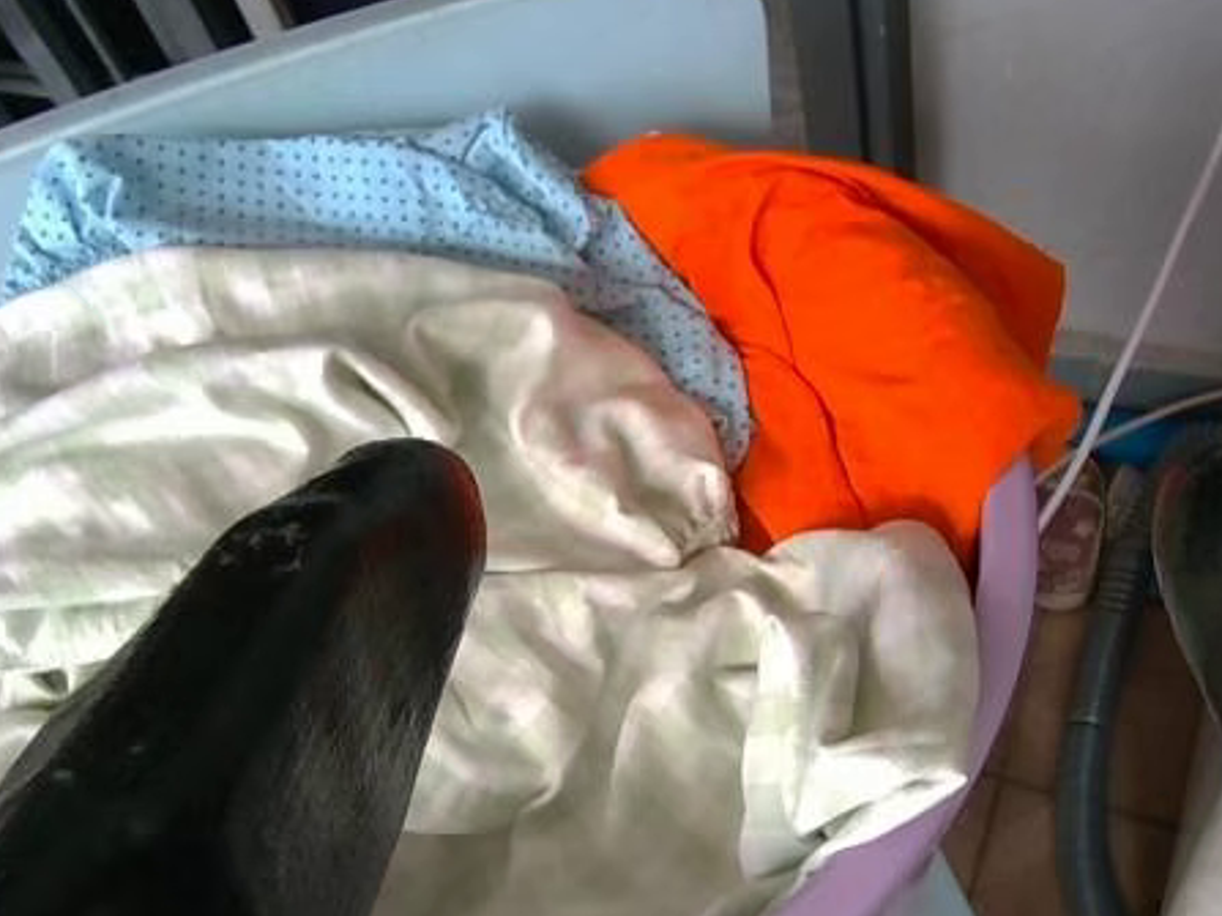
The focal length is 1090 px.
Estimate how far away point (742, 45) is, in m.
0.46
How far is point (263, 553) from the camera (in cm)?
7.3
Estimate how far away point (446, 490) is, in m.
0.10
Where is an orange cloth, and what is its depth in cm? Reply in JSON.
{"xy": [887, 315], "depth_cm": 35.2}
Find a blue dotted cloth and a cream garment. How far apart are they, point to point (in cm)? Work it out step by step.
Blue dotted cloth: pixel (471, 192), depth ≈ 39.8 cm
Cream garment: pixel (679, 715), depth ≈ 31.1 cm
Offset in the image plane ≈ 18.8 cm
Depth offset = 39.8 - 31.1 = 8.7 cm
Total distance = sqrt(offset in the image plane^2 + depth offset^2) = sqrt(18.8^2 + 8.7^2) = 20.7 cm
